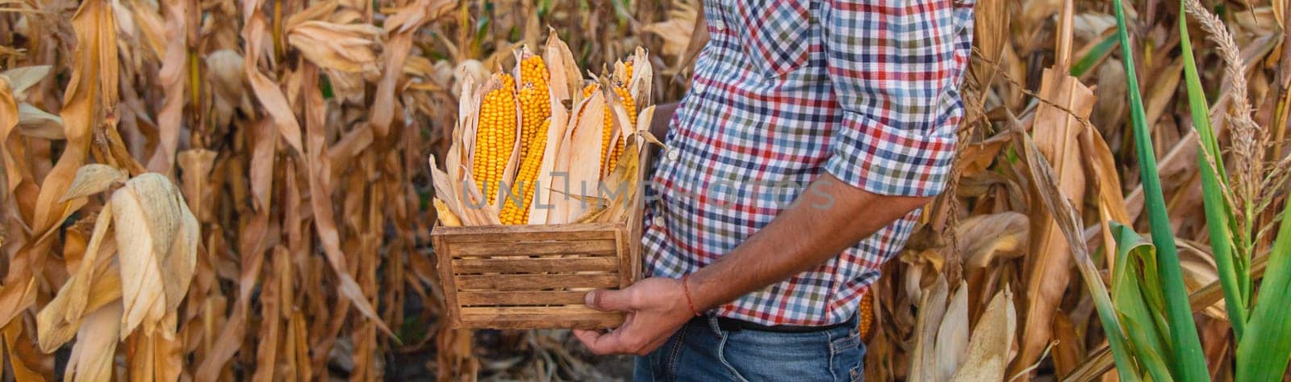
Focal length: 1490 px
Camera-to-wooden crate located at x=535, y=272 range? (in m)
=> 1.89 m or so.
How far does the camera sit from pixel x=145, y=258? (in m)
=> Somewhere near 2.16 m.
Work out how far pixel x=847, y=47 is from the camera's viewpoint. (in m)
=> Around 1.69 m.
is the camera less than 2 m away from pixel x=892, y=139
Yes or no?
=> yes
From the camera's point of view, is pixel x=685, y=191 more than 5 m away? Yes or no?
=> no
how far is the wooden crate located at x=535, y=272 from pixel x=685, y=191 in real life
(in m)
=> Close to 0.23 m.
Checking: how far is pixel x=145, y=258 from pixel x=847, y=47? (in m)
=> Estimated: 1.10 m.
